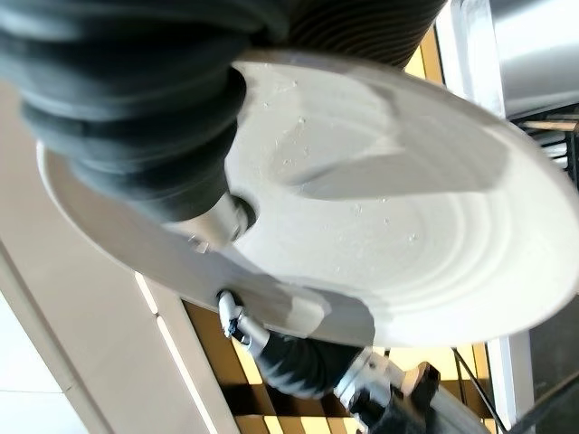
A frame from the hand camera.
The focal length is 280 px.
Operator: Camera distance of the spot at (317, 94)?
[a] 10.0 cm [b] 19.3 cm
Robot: a
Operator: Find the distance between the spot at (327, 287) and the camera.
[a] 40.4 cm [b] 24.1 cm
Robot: b
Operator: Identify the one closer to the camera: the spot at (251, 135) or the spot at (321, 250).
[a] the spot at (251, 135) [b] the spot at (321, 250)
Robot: a
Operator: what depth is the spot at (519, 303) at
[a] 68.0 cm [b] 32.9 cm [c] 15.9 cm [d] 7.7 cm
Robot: c
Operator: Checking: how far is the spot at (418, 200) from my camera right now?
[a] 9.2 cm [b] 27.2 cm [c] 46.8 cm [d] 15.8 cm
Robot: d
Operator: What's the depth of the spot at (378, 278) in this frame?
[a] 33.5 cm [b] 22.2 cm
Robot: b
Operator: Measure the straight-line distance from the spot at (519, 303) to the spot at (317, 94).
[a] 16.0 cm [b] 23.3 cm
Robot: a
